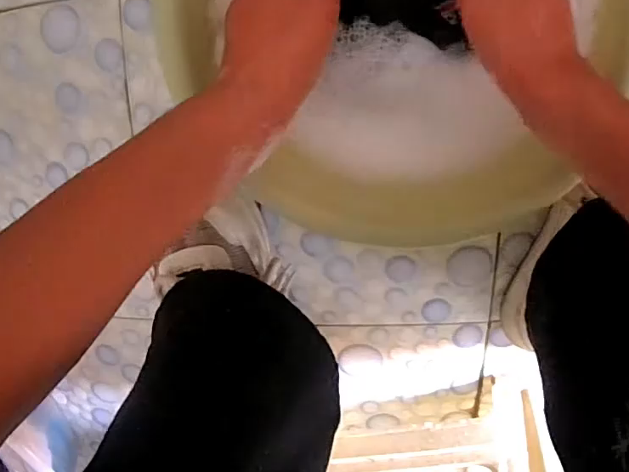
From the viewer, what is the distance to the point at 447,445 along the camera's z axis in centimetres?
43.1

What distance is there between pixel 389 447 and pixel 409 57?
12.94 inches

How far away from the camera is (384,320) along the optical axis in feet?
1.530

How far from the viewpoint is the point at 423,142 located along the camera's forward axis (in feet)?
1.079

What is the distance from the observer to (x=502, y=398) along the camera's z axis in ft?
1.498

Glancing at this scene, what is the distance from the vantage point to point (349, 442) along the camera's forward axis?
455 mm

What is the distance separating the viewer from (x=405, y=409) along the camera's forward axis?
20.30 inches

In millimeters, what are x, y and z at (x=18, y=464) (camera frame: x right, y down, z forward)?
(-315, 246, 450)

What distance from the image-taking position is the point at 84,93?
0.397m

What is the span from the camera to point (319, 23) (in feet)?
0.808

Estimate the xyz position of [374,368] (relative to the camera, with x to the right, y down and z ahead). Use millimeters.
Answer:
(56, 129, 492)

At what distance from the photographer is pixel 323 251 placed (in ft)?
1.439

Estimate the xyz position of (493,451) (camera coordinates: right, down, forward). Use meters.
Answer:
(0.151, 0.194, 0.415)
